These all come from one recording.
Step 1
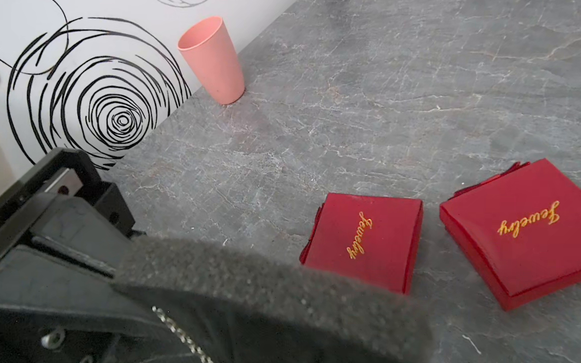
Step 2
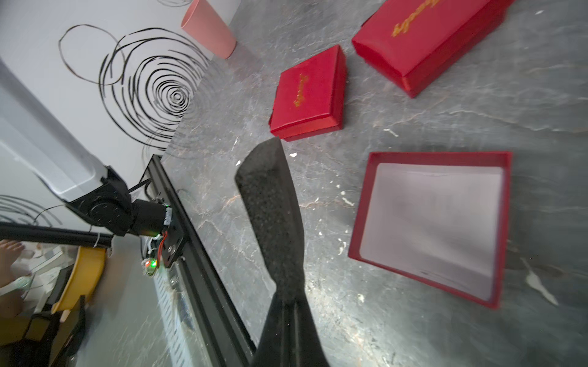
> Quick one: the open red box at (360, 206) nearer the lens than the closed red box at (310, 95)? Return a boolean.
true
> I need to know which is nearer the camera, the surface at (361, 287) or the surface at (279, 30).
It looks like the surface at (361, 287) is nearer.
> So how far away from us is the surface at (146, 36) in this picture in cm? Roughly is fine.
Depth: 54 cm.
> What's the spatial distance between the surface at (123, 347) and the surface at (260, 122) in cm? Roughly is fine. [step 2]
I get 47 cm.
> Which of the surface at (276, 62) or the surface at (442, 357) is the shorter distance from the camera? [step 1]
The surface at (442, 357) is closest.
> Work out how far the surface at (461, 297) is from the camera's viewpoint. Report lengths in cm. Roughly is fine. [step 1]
It's roughly 27 cm from the lens.
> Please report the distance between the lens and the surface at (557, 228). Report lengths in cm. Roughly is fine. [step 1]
About 24 cm from the camera.
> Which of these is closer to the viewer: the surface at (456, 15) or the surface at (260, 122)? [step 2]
Going with the surface at (456, 15).
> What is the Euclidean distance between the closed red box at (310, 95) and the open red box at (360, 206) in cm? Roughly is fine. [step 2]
Around 13 cm.
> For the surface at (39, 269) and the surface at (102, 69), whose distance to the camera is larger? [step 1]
The surface at (102, 69), it's more distant.
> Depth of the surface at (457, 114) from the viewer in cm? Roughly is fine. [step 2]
Roughly 17 cm.
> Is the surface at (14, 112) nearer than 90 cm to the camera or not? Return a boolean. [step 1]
true
